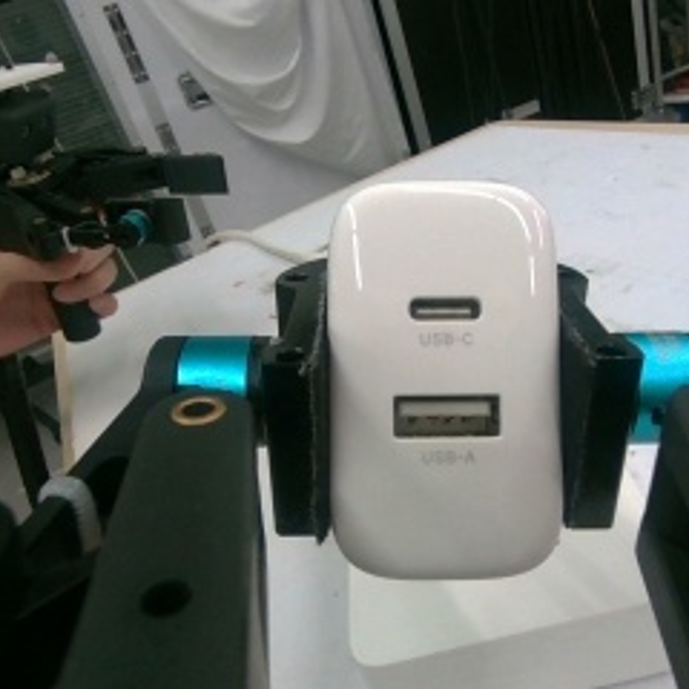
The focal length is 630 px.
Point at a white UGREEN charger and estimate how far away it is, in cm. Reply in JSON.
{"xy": [440, 288], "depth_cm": 9.3}
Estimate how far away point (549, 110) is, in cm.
149.8
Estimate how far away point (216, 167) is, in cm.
38.4
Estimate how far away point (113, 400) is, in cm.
39.5
